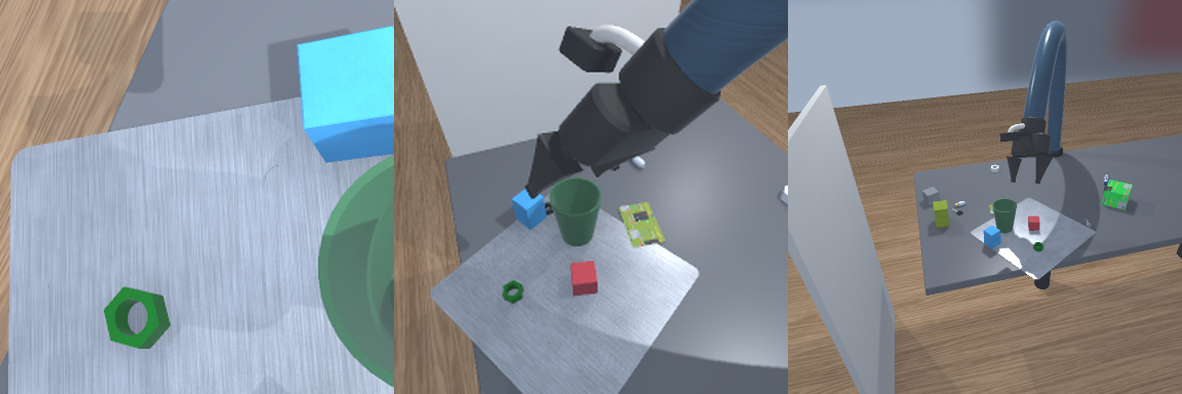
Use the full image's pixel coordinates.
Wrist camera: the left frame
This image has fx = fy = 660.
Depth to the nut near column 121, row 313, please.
Approximately 31.3cm
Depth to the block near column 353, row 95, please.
Approximately 24.9cm
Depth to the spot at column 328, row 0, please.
Approximately 32.0cm
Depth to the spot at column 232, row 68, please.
Approximately 33.0cm
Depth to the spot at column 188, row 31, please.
Approximately 34.3cm
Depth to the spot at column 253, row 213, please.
Approximately 30.8cm
